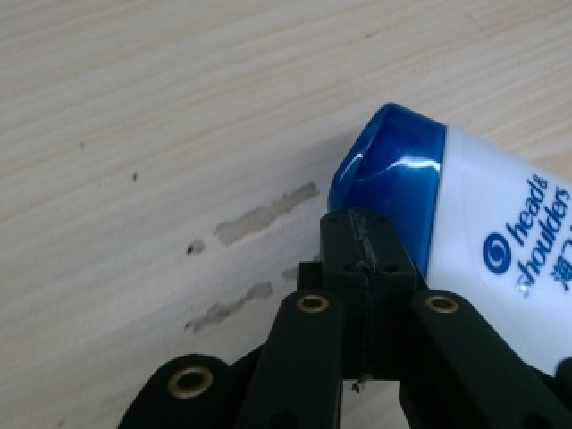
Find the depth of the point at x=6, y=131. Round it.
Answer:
0.16 m
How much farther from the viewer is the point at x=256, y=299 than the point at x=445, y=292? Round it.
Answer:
0.05 m
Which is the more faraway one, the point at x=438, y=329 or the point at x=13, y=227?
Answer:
the point at x=13, y=227
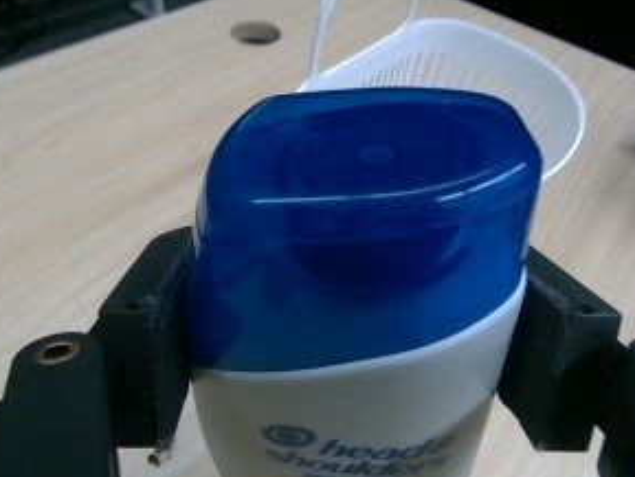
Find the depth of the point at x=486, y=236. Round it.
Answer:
0.07 m
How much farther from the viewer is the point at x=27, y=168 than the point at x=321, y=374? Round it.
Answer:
0.23 m
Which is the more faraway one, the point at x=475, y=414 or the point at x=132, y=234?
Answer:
the point at x=132, y=234
